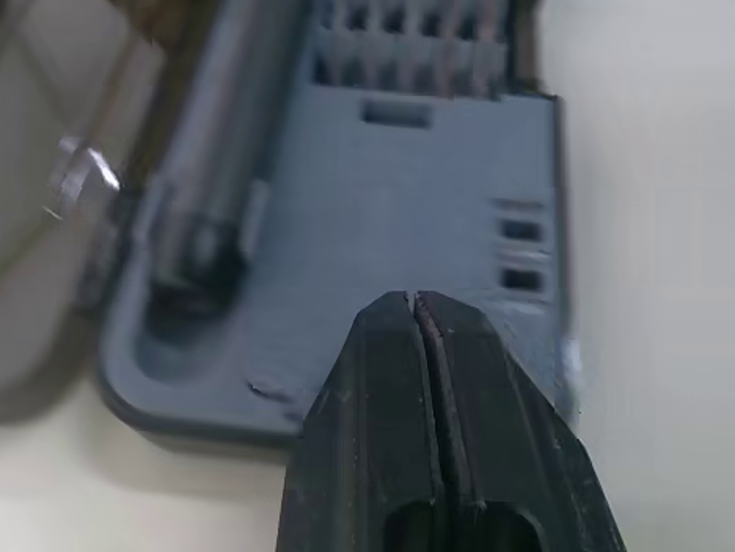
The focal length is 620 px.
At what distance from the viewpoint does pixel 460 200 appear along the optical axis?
0.378ft

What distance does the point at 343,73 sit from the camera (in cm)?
13.4

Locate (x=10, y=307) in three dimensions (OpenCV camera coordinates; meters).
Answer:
(-0.066, 0.006, 0.113)

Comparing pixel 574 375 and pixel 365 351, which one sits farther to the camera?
pixel 574 375

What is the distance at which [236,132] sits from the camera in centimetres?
11.4

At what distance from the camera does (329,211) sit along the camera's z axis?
11.4 centimetres

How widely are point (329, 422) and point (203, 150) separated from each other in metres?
0.06

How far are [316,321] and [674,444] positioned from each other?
60 mm

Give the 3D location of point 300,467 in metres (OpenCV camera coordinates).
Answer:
(-0.007, 0.019, 0.063)

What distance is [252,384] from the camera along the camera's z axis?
0.10m

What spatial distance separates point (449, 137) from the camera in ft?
0.41

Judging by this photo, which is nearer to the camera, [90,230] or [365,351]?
[365,351]

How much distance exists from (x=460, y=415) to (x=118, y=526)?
6.3 centimetres

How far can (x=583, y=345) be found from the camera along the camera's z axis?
10.9 centimetres

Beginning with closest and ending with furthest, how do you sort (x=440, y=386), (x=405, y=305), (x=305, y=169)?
1. (x=440, y=386)
2. (x=405, y=305)
3. (x=305, y=169)

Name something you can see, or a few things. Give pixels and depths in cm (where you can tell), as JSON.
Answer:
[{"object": "screwdriver bit case", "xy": [432, 184], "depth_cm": 11.7}, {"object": "pale counter", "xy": [729, 202]}]

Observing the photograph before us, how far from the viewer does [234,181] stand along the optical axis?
10.9 cm

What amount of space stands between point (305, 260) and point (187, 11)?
8.5 centimetres
